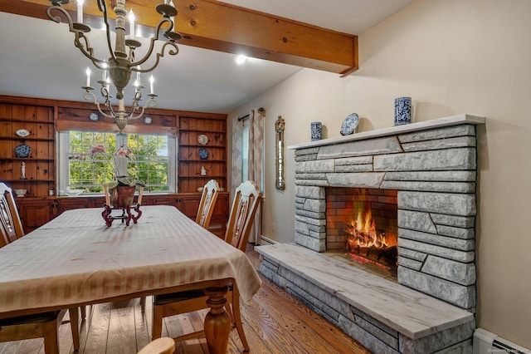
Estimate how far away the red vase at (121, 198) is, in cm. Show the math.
Edges: (110, 196), (134, 196)
Physical span ≈ 16.8 cm
Apparent span = 134 − 110 = 24 px
Focal length ≈ 290 px
Distance = focal length × physical span / apparent span = 290 × 16.8 / 24 = 203.0 cm
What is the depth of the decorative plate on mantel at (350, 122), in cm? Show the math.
Edges: (352, 112), (347, 135)
Physical span ≈ 21.9 cm
Apparent span = √((352 − 347)² + (135 − 112)²) = 24 px
Distance = focal length × physical span / apparent span = 290 × 21.9 / 24 = 264.6 cm
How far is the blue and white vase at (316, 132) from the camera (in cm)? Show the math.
Edges: (316, 121), (317, 140)
Physical span ≈ 20.3 cm
Apparent span = √((317 − 316)² + (140 − 121)²) = 19 px
Distance = focal length × physical span / apparent span = 290 × 20.3 / 19 = 309.8 cm
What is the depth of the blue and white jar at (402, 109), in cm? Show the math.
Edges: (403, 96), (403, 124)
Physical span ≈ 20.5 cm
Apparent span = 124 − 96 = 28 px
Distance = focal length × physical span / apparent span = 290 × 20.5 / 28 = 212.3 cm
